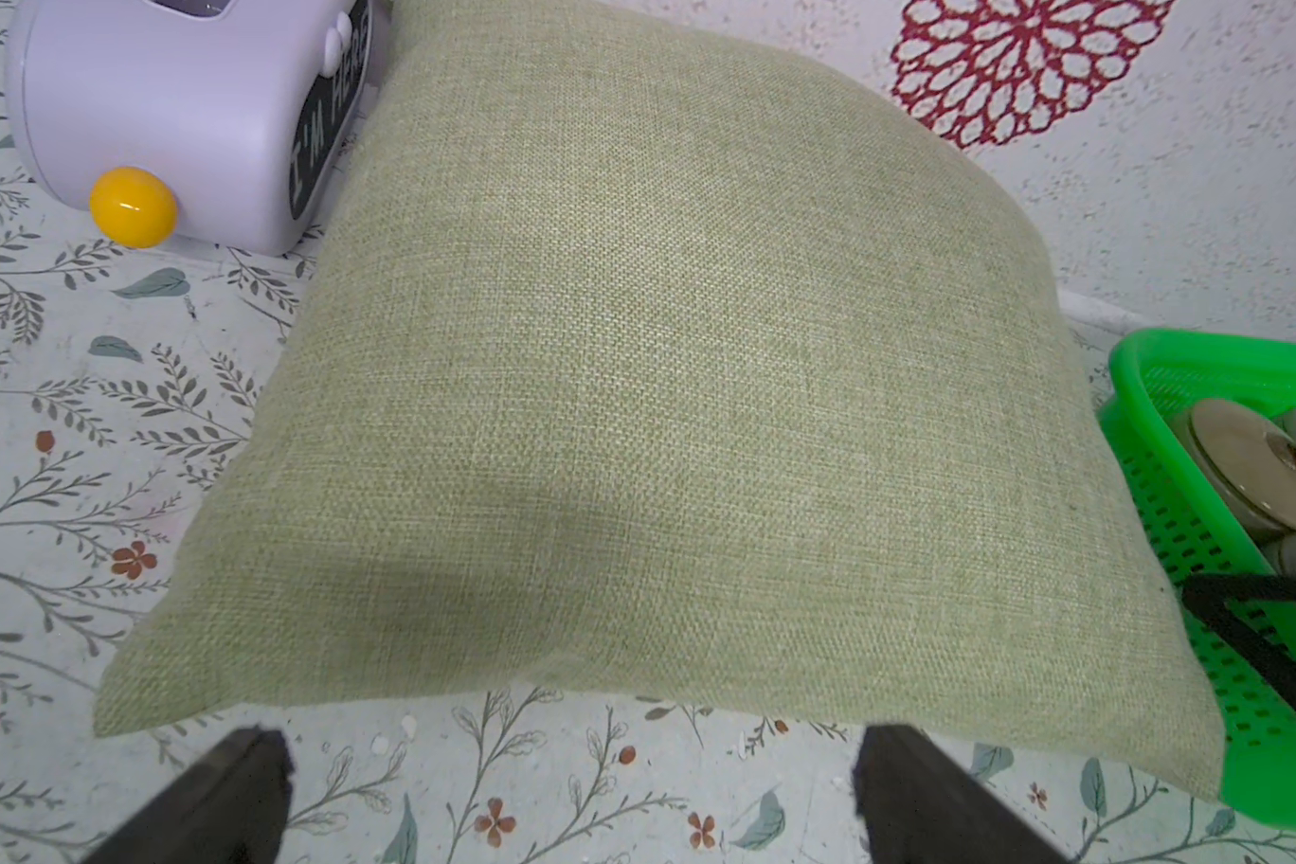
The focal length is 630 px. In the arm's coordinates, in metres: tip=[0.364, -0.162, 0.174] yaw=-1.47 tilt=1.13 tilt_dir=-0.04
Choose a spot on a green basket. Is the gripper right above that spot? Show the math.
Green basket: pixel (1293, 782)
Spot straight below the gripper: (448, 840)
Error right in the picture ~ 0.362 m
Error up in the picture ~ 0.025 m
Picture right, in the arm's axes = (cos(yaw), sin(yaw)) = (cos(-1.47), sin(-1.47)) = (0.101, -0.995)
Picture up, in the arm's axes = (-sin(yaw), cos(yaw)) = (0.995, 0.101)
Move = error right * picture right + error up * picture up = 0.362 * (0.101, -0.995) + 0.025 * (0.995, 0.101) = (0.061, -0.358) m
Goal = tip + move = (0.364, -0.162) + (0.061, -0.358) = (0.425, -0.520) m
Length of the move = sqrt(0.061**2 + (-0.358)**2) = 0.363 m
Lined up (within 0.02 m)? 0.363 >= 0.02, so no
